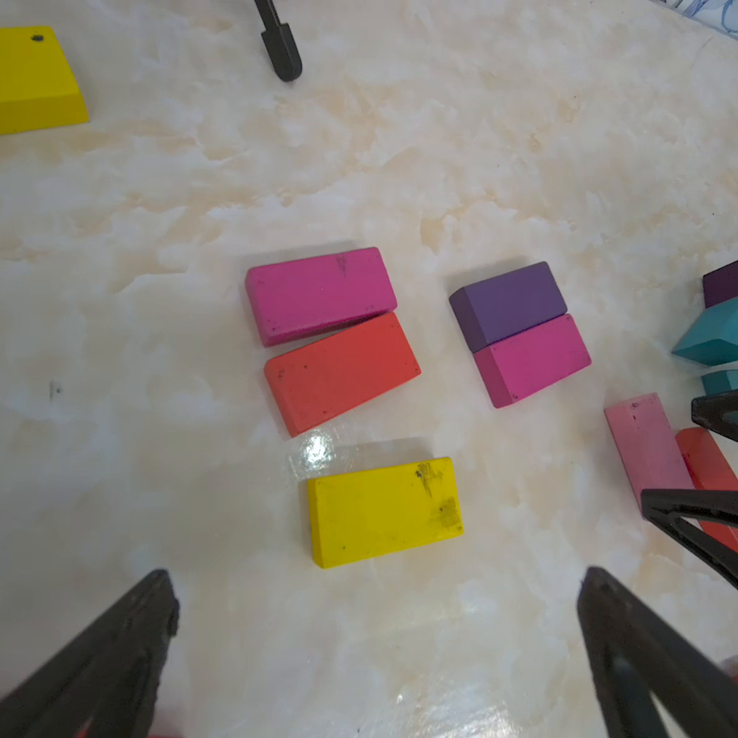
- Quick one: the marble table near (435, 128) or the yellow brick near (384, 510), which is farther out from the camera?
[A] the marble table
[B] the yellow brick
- [A] the marble table
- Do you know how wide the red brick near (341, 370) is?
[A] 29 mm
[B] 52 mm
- [A] 29 mm
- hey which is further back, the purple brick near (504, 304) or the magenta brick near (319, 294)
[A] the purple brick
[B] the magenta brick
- [A] the purple brick
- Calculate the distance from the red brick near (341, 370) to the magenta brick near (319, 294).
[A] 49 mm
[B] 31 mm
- [B] 31 mm
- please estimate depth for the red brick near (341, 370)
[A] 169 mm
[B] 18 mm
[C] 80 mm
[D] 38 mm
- [A] 169 mm
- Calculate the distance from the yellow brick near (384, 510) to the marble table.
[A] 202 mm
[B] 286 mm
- [A] 202 mm
